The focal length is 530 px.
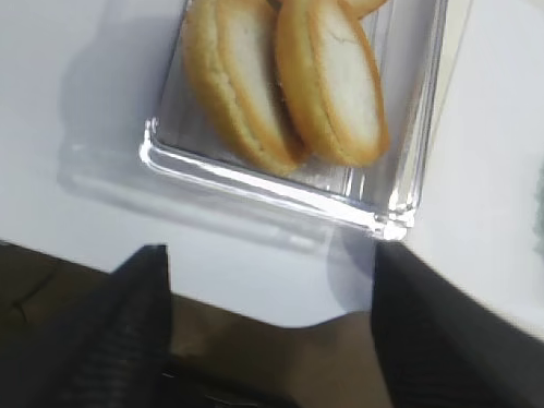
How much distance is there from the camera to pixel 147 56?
0.283 m

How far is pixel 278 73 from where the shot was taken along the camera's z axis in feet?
0.796

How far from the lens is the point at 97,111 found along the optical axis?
271 millimetres

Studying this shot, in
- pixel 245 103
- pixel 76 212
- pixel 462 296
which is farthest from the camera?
pixel 76 212

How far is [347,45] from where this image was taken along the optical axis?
270 millimetres

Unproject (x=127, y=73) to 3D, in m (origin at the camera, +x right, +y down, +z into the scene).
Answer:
(-0.076, -0.069, 0.278)

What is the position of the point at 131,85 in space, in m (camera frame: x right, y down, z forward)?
(-0.074, -0.062, 0.278)

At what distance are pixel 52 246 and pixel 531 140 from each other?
0.299 metres

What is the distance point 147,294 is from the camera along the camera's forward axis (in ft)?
0.328

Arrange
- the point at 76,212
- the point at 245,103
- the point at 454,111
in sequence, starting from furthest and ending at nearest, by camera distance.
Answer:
the point at 454,111
the point at 76,212
the point at 245,103

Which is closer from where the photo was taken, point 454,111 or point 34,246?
point 34,246

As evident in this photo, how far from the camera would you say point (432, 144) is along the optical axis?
0.330 m

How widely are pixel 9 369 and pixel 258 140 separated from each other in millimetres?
163

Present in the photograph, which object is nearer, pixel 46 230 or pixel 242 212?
pixel 46 230

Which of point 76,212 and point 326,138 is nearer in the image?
point 326,138

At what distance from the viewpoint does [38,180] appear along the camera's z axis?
257 mm

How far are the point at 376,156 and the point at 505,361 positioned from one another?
0.699 ft

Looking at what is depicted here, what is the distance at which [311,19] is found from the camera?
233mm

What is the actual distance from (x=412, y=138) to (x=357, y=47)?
5.6 cm

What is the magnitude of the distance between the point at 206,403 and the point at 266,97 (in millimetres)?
923

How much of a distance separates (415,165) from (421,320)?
0.195 m

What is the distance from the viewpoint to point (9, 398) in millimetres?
62

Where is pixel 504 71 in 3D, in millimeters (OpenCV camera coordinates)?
(154, -88, 355)
